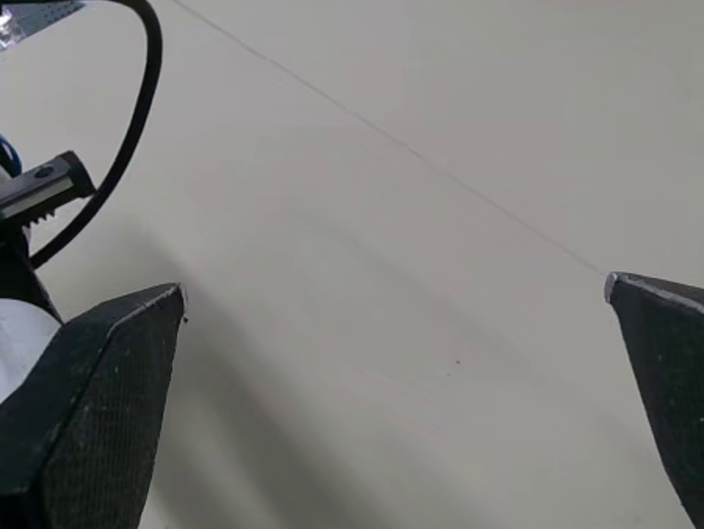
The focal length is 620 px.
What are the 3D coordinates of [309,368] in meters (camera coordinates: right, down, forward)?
(-0.019, 0.046, 0.277)

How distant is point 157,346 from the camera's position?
89 mm

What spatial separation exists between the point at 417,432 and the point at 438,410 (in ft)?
0.040

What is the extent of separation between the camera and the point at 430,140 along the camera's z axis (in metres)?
0.356

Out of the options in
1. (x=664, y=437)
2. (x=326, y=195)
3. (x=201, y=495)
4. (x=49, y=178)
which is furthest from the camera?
(x=326, y=195)

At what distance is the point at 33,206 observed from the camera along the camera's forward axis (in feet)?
0.571

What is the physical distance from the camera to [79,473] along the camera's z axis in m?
0.063

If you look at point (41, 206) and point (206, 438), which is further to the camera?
point (206, 438)

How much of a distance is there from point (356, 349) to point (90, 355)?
0.694 ft

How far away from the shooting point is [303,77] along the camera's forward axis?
0.432m

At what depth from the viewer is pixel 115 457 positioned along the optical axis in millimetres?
71

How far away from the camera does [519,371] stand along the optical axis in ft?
0.826

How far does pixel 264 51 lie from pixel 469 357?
0.314 metres

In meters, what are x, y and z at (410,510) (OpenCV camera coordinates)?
(0.021, 0.090, 0.228)

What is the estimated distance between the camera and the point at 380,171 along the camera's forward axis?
0.350 metres

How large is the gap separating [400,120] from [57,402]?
334 mm

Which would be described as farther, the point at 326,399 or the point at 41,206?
the point at 326,399

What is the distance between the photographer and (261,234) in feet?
1.116

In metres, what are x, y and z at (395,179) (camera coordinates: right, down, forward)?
(0.024, -0.047, 0.342)

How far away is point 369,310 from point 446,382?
0.174ft

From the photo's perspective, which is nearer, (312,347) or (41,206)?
(41,206)

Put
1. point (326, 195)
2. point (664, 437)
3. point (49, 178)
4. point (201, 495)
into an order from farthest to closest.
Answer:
point (326, 195) > point (201, 495) > point (49, 178) > point (664, 437)
